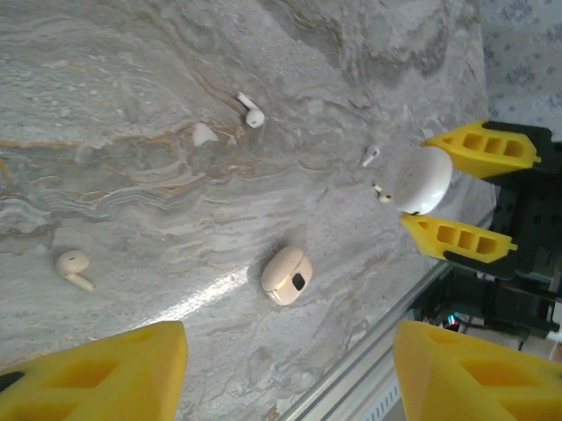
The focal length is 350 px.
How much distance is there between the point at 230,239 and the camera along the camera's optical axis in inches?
12.12

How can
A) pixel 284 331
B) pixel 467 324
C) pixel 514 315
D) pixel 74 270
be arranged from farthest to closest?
pixel 467 324
pixel 514 315
pixel 284 331
pixel 74 270

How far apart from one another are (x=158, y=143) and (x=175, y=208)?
5.2 cm

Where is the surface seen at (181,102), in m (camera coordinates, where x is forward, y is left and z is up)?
(0.270, 0.077, 0.085)

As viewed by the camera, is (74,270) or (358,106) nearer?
(74,270)

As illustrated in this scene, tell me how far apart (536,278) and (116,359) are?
0.21 meters

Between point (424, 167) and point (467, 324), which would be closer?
point (424, 167)

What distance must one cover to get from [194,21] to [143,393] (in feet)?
0.92

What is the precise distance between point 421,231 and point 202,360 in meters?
0.21

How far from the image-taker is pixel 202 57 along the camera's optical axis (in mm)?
279

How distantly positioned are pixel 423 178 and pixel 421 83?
363mm

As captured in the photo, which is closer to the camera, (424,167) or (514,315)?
(424,167)

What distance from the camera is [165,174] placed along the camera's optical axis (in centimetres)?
26.6

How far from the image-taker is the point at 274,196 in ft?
1.10

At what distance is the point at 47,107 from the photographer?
0.21 m

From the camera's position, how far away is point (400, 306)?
50.0cm

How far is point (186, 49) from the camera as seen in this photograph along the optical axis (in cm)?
27.0

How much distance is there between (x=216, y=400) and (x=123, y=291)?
139 millimetres

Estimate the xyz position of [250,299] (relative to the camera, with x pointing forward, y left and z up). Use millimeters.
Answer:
(327, 27, -84)

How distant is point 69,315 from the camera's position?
0.755 feet

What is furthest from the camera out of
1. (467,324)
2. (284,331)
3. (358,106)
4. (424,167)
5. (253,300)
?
(467,324)

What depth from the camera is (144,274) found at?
0.26m

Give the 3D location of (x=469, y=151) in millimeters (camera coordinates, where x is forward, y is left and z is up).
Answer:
(204, -113, 35)
